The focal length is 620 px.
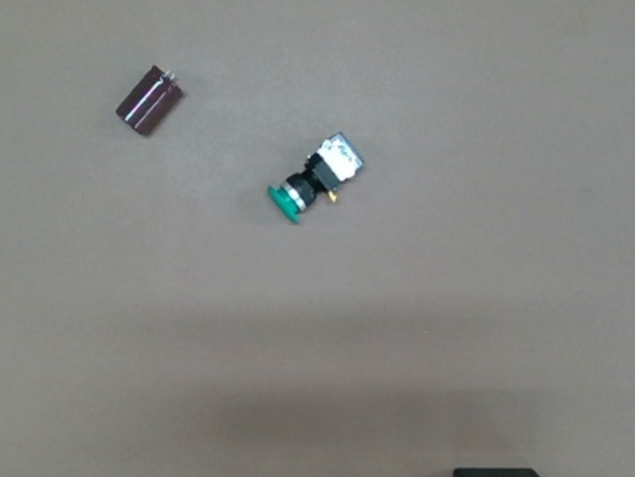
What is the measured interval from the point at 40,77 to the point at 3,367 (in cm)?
25.9

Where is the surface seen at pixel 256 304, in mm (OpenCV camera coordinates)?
(-54, 59, 547)

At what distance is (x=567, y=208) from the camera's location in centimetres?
55.4

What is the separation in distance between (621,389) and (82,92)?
546 millimetres

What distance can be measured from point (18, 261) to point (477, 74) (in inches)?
16.95

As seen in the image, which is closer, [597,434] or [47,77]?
[47,77]

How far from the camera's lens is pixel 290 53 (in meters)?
0.536

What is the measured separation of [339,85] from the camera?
0.539m

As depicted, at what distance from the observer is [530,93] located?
547 mm

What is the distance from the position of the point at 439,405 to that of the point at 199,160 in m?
0.306

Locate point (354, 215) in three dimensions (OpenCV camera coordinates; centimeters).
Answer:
(3.1, -1.9, 54.6)

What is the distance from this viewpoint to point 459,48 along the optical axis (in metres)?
0.542

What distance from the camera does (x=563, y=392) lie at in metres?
0.563

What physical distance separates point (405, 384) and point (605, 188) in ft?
0.801

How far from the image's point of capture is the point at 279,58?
1.758 ft

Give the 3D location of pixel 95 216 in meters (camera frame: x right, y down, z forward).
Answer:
(-0.195, -0.019, 0.536)

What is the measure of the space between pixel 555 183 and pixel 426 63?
0.500ft

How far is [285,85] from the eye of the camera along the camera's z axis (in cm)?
53.7

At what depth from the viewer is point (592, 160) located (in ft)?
1.813
